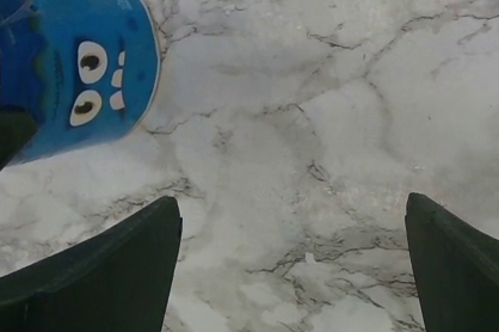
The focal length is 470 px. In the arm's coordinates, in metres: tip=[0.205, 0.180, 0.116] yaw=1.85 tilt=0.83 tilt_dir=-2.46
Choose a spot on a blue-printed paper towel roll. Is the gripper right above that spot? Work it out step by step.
Blue-printed paper towel roll: pixel (50, 38)
Spot straight below the gripper: (377, 159)
Error right in the image ≈ -0.131 m
Error up in the image ≈ 0.062 m
Image right, in the arm's axes = (cos(yaw), sin(yaw)) = (cos(1.85), sin(1.85)) = (-0.276, 0.961)
Image up, in the arm's axes = (-sin(yaw), cos(yaw)) = (-0.961, -0.276)
Move = error right × image right + error up × image up = -0.131 × (-0.276, 0.961) + 0.062 × (-0.961, -0.276) = (-0.023, -0.143) m
Goal = tip + move = (0.205, 0.180) + (-0.023, -0.143) = (0.182, 0.037) m
Length of the move = √((-0.023)² + (-0.143)²) = 0.145 m
Lined up (within 0.02 m)? 0.145 ≥ 0.02, so no
